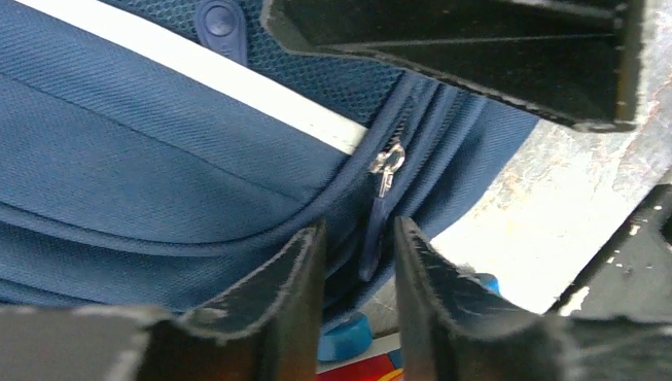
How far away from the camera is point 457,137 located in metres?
0.15

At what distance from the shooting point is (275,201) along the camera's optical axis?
0.13m

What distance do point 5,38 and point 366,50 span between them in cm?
8.8

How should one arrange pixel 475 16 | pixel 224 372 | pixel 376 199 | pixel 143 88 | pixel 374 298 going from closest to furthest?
1. pixel 224 372
2. pixel 475 16
3. pixel 143 88
4. pixel 376 199
5. pixel 374 298

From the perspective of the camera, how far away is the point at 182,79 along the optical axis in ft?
0.38

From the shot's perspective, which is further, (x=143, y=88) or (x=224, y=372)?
(x=143, y=88)

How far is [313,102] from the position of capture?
126 mm

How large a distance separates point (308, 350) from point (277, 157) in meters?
0.05

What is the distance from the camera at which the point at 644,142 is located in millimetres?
234

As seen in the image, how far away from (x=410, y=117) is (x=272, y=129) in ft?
0.15

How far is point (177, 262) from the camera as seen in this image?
124 millimetres

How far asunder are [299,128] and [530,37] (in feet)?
0.23

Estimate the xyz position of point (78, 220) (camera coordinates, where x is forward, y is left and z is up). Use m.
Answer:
(0.112, 0.062, -0.007)

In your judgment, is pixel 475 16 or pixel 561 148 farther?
pixel 561 148

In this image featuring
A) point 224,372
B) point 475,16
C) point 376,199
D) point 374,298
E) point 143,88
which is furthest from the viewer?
point 374,298

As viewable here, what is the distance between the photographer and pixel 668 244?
9.23 inches

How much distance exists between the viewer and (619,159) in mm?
232

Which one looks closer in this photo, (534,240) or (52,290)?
(52,290)

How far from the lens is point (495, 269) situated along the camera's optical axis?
0.23 metres

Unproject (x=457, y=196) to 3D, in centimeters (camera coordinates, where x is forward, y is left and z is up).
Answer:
(16.2, -4.5, -0.2)

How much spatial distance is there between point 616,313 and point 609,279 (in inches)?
0.73

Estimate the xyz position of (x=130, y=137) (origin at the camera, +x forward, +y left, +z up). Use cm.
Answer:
(11.3, 5.1, 1.3)

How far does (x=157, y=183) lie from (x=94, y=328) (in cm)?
8.6
